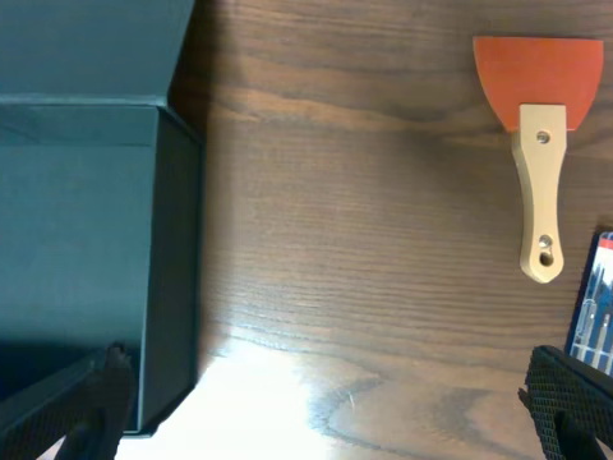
left/right shift for the scraper at (540, 72)	15.6 cm right
the beige tool handle at (540, 134) distance along gripper axis	22.9 cm
the beige tool handle at (540, 134) in-plane end effector correction	15.4 cm right and 0.9 cm up
